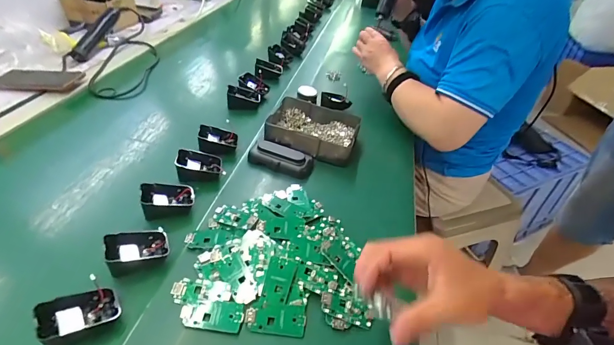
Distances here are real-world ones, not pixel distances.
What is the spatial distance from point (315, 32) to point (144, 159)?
31.92 inches

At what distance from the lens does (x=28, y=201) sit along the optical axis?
634mm

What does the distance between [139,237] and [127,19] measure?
2.776 feet

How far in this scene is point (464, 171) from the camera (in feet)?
2.640

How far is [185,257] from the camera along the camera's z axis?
1.402 feet

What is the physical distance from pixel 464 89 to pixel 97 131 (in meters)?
0.721

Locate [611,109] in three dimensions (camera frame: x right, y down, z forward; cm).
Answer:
(182.9, -38.2, 207.7)

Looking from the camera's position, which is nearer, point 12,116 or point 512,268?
point 12,116

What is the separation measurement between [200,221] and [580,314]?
18.44 inches

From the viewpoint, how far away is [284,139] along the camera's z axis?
0.614 metres

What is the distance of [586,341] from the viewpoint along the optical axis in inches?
11.90

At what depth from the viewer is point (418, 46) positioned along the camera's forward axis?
80.1 centimetres

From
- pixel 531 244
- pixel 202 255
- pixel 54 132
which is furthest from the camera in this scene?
pixel 531 244

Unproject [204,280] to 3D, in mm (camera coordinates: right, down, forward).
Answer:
(-120, 127, 403)

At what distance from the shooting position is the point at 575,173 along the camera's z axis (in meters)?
1.308

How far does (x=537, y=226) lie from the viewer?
1472mm

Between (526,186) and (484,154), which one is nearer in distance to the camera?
(484,154)

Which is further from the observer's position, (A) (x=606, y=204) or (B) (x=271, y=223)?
(A) (x=606, y=204)

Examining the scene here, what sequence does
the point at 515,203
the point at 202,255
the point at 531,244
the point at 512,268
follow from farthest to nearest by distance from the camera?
the point at 531,244, the point at 512,268, the point at 515,203, the point at 202,255

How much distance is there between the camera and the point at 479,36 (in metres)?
0.586

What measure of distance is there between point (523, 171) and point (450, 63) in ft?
2.936

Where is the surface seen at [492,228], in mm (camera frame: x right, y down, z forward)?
(497, 150, 925)

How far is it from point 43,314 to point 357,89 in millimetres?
976
